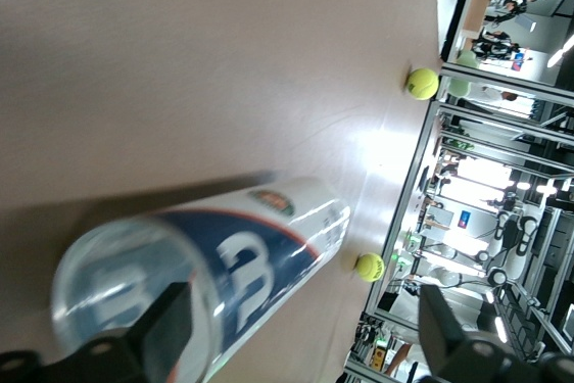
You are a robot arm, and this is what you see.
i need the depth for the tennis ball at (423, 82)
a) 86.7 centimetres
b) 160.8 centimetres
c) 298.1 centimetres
a)
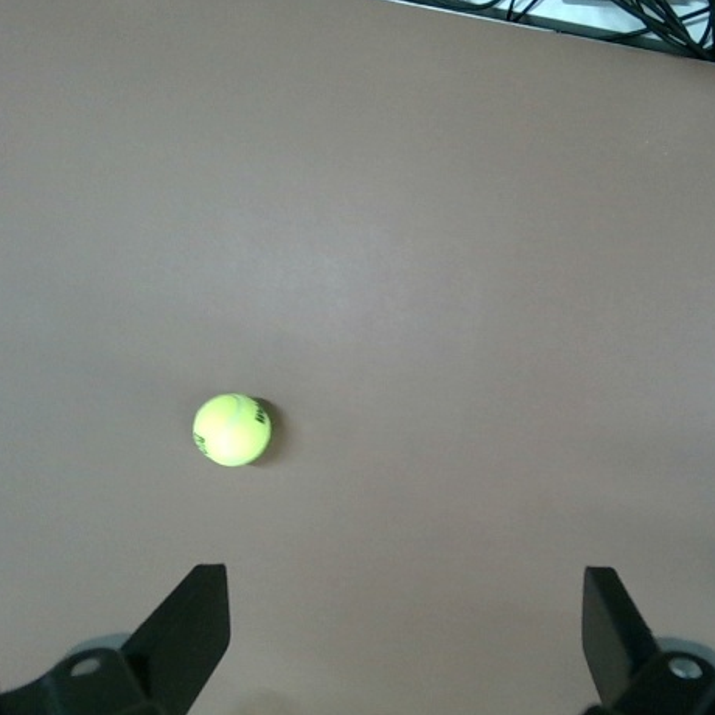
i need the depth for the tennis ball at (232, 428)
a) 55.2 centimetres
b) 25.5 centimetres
a)
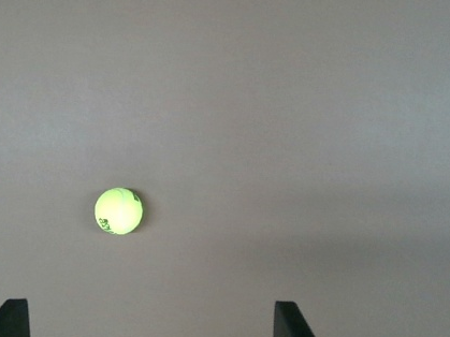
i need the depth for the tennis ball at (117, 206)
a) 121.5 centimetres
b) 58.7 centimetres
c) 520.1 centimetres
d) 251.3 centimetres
b)
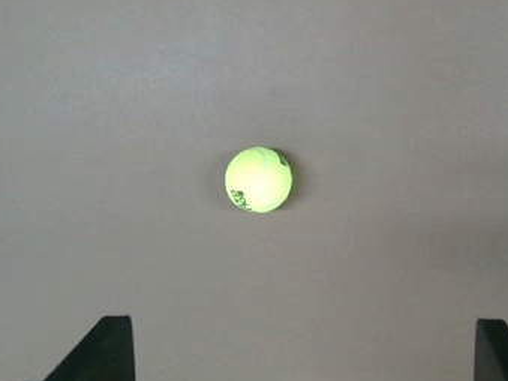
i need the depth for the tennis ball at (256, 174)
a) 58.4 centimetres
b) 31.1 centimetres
a)
